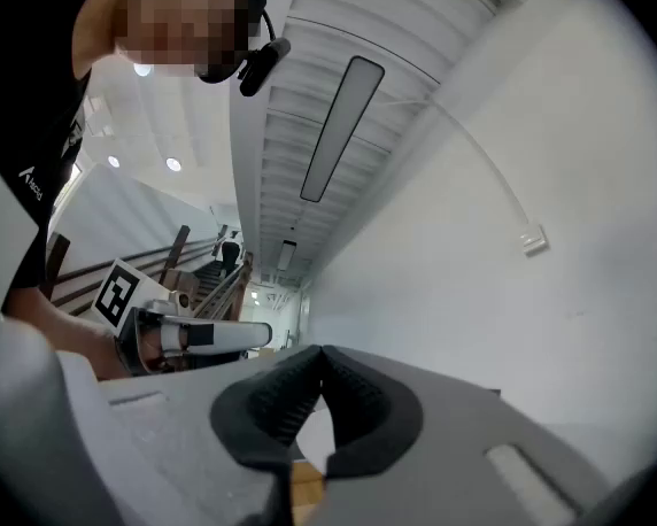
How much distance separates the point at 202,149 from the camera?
247.5cm

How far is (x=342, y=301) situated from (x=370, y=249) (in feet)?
2.313

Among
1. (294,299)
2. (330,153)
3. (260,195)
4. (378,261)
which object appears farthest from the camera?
(294,299)

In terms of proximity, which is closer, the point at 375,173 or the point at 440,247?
the point at 440,247

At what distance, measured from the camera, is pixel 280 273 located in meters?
4.732

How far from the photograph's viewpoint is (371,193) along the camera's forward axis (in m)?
1.721

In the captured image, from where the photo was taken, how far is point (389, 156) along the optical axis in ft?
4.798

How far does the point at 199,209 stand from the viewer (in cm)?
359.5

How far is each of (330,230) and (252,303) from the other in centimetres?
411.5

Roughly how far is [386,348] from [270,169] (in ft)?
6.692

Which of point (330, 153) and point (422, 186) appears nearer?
point (422, 186)

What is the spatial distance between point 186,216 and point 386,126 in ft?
13.602

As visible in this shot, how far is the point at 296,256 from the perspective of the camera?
378.6 cm

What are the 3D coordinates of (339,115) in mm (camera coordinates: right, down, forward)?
(74, -918, 876)

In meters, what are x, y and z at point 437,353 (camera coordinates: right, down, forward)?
(0.514, 0.427, 0.693)

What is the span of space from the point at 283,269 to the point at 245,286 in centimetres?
94.4

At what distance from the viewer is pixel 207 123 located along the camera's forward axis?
79.27 inches

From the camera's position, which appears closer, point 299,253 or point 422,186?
point 422,186

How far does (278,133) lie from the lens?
1352 mm

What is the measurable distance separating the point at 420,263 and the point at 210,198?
483.4cm

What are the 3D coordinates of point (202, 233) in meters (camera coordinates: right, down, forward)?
(-3.456, -0.796, 4.068)

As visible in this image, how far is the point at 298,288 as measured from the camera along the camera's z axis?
507.9 cm

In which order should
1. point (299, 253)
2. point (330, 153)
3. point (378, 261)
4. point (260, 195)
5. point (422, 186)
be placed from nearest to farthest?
1. point (422, 186)
2. point (330, 153)
3. point (378, 261)
4. point (260, 195)
5. point (299, 253)
